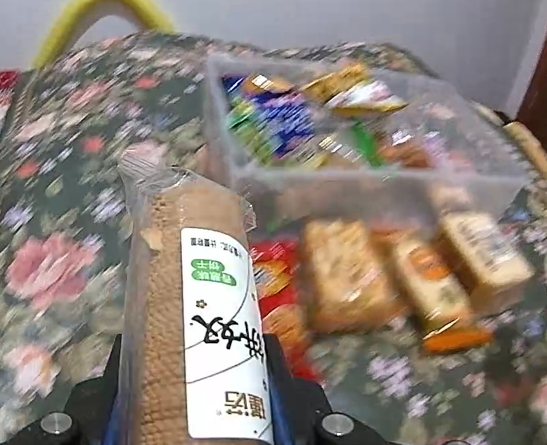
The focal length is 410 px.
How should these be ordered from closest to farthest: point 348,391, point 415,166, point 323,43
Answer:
point 348,391, point 415,166, point 323,43

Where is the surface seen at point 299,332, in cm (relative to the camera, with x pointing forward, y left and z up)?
(20.3, -1.4, -5.5)

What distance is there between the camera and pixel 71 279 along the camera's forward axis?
0.25 metres

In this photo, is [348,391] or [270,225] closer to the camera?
[348,391]

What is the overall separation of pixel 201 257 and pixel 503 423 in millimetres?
228

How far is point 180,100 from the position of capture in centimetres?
41.8

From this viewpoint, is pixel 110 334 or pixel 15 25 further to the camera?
pixel 15 25

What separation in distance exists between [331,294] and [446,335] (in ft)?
0.26

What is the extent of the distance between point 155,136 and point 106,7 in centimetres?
112.1

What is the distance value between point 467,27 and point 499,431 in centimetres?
198.2

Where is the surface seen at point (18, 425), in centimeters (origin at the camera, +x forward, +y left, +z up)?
(17.8, 14.0, -11.5)

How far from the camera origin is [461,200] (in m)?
0.29

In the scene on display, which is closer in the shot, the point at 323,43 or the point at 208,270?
the point at 208,270

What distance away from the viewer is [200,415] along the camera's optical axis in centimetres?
7.8

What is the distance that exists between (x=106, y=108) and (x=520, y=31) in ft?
7.45

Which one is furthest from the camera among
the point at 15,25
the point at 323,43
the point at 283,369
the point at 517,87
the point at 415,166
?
the point at 517,87

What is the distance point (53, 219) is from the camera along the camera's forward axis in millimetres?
273

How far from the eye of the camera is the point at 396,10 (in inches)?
59.87

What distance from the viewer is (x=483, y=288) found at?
252 millimetres

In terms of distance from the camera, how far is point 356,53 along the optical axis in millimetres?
655

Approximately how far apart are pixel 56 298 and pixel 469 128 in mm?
384

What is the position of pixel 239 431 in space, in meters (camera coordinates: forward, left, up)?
(0.078, 0.006, -0.044)

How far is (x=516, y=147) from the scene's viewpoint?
0.47 metres
